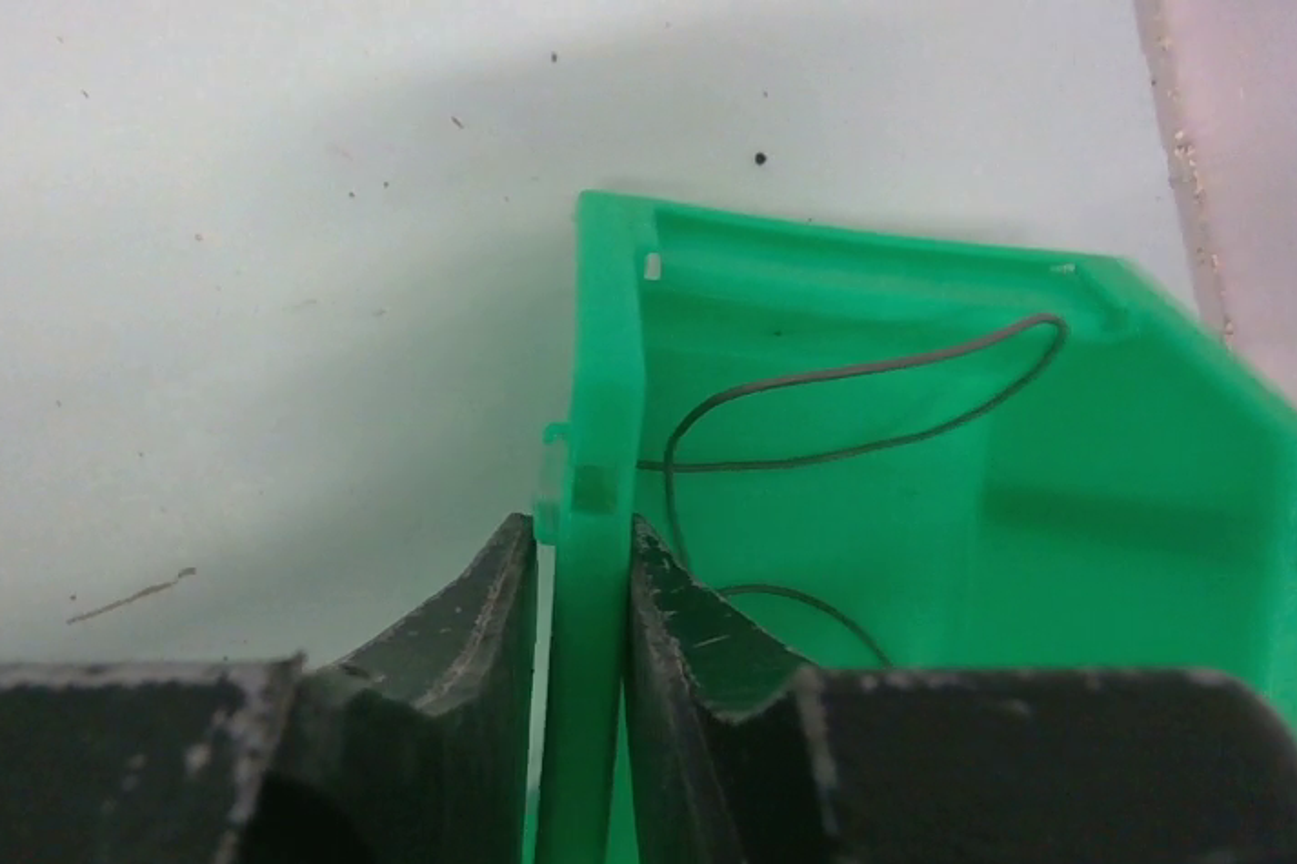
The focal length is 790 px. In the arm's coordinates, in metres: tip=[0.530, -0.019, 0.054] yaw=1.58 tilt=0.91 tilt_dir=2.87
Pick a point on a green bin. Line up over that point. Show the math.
Green bin: pixel (1094, 532)
Going straight down, the gripper lands at: (520, 507)
Error right in the picture ≈ 0.123 m
Error up in the picture ≈ -0.004 m
Picture right, in the arm's axes = (cos(yaw), sin(yaw)) = (cos(1.58), sin(1.58)) = (-0.009, 1.000)
Picture up, in the arm's axes = (-sin(yaw), cos(yaw)) = (-1.000, -0.009)
Move = error right * picture right + error up * picture up = 0.123 * (-0.009, 1.000) + (-0.004) * (-1.000, -0.009) = (0.003, 0.123) m
Goal = tip + move = (0.530, -0.019) + (0.003, 0.123) = (0.533, 0.104) m
Length of the move = sqrt(0.003^2 + 0.123^2) = 0.123 m
Lined up before the move (within 0.02 m)? 0.123 >= 0.02, so no
